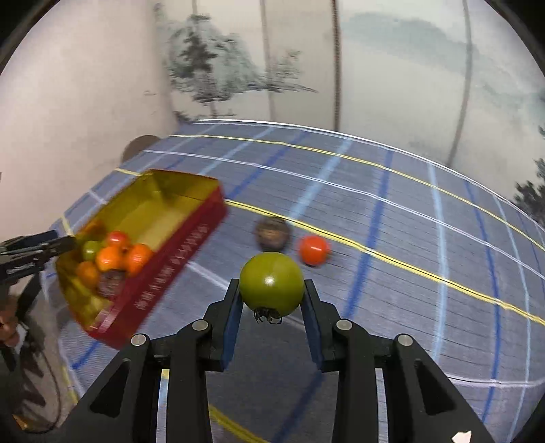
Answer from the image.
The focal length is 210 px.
What would you say the width of the green tomato at (271,282) is, in m? approx. 0.033 m
camera to the green tomato at (271,282) distance pls
Report lengths in m. approx. 0.098 m
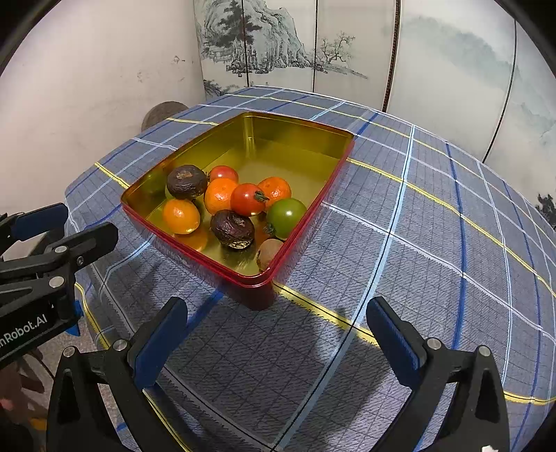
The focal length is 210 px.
What would you say the width of the red tomato at (247,200) is, in m? approx. 0.032 m
camera to the green tomato at (284,214) distance pls
Report lengths in m. approx. 0.175 m
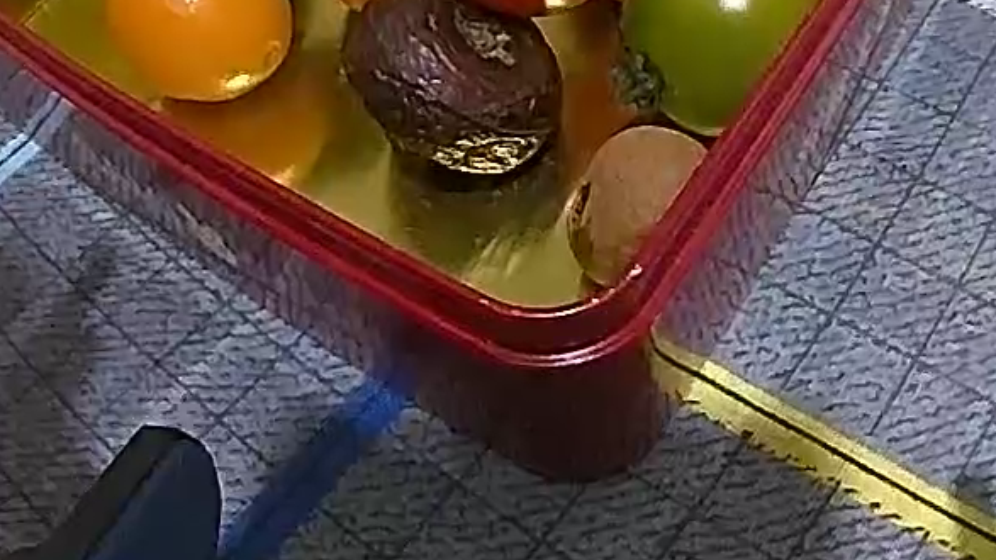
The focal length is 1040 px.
What would you say the width of the dark brown wrinkled fruit at (458,85) is, in m? approx. 0.040 m
camera to the dark brown wrinkled fruit at (458,85) distance pls
Report lengths in m. approx. 0.169 m
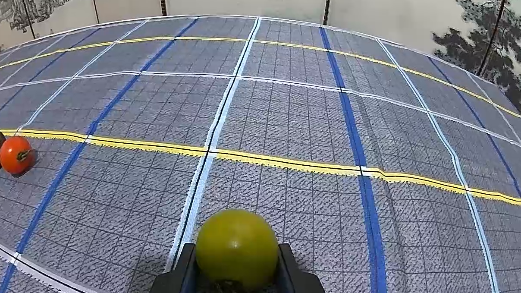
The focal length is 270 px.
What would you say the width of the yellow-green fruit at (236,241) is, in m? approx. 0.034 m
camera to the yellow-green fruit at (236,241) distance pls
Report lengths in m. approx. 0.099 m
